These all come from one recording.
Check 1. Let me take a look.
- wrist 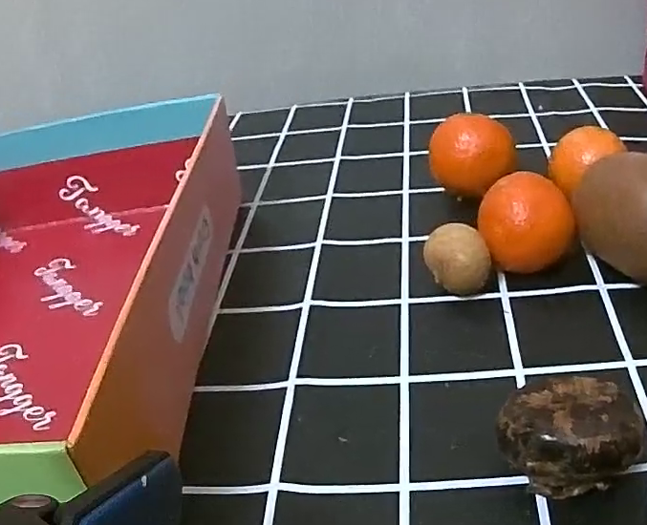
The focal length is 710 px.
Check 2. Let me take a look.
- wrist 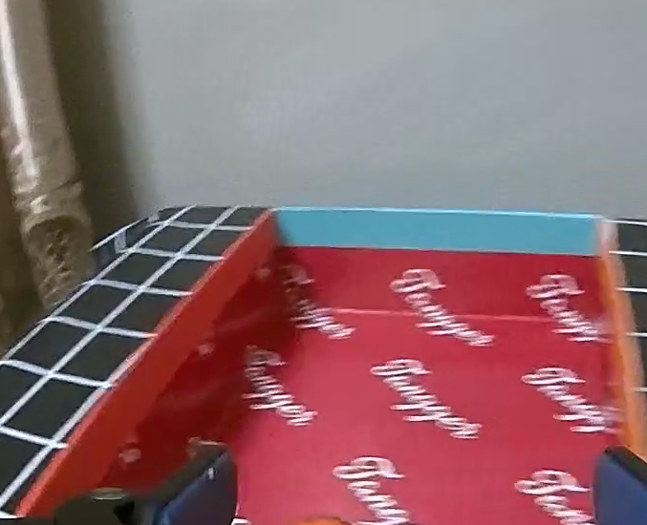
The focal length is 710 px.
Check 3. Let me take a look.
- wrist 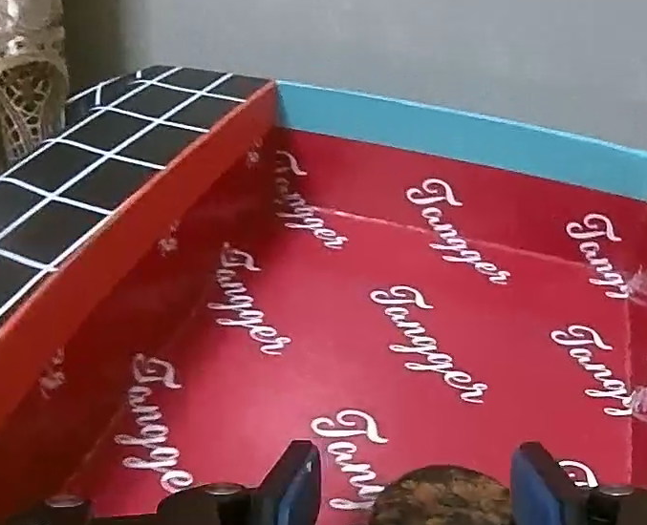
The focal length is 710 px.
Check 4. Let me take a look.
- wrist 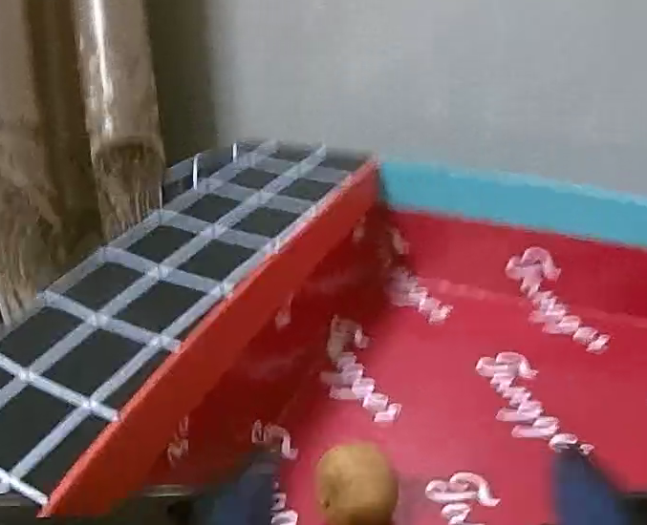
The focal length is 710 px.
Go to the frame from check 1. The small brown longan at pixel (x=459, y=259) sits 10.6 inches from the camera.
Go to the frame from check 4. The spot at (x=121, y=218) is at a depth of 22.0 inches.
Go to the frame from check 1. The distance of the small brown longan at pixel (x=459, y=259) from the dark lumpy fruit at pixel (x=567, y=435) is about 4.2 inches.
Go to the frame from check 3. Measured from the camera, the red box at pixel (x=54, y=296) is 7.1 inches away.
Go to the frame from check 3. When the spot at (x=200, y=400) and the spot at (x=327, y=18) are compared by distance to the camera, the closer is the spot at (x=200, y=400).
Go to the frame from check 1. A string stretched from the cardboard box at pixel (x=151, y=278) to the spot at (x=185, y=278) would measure 1.5 inches.
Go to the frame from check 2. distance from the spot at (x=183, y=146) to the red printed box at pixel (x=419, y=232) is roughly 12.4 inches
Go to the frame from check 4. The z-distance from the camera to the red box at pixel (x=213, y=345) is 8.3 inches.
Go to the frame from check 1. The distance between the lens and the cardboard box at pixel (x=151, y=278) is 8.5 inches.
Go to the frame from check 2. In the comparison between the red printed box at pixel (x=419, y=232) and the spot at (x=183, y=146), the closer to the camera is the red printed box at pixel (x=419, y=232).
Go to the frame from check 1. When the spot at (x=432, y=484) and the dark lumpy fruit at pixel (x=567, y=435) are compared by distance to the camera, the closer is the dark lumpy fruit at pixel (x=567, y=435).
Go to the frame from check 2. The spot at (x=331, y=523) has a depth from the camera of 7.9 inches.
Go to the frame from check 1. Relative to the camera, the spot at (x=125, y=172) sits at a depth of 14.7 inches.
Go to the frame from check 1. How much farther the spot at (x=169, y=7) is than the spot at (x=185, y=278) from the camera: 10.1 inches.
